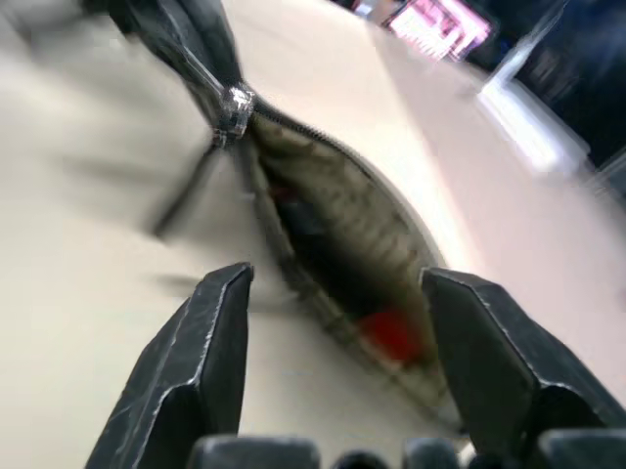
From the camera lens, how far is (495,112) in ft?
2.245

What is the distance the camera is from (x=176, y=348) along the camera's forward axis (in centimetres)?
6.4

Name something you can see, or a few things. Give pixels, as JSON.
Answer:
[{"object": "red marker", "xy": [392, 333]}]

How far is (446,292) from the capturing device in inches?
3.48

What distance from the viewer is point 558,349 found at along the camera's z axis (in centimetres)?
6.5

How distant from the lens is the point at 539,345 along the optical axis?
2.55 inches

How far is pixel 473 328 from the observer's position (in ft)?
0.247

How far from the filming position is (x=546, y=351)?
2.52 inches

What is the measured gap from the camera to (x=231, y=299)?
7.7cm
